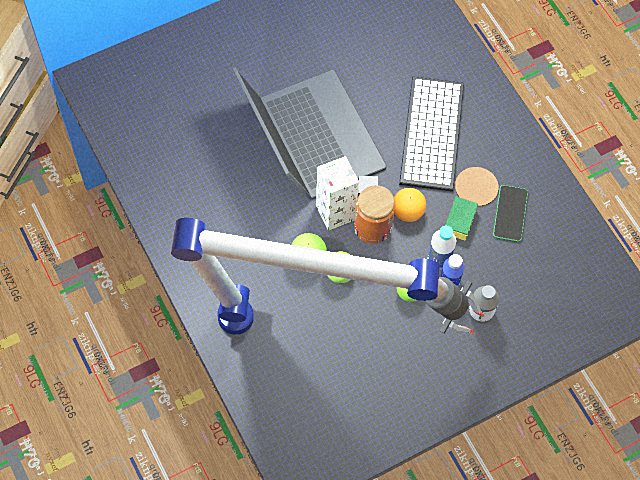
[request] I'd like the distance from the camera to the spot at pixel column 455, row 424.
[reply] 281 cm
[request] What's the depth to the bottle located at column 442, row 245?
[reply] 286 cm
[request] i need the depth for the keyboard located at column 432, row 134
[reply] 310 cm
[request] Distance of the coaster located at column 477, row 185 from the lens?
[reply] 305 cm
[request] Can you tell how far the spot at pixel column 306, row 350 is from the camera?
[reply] 288 cm
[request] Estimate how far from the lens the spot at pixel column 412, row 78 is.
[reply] 317 cm
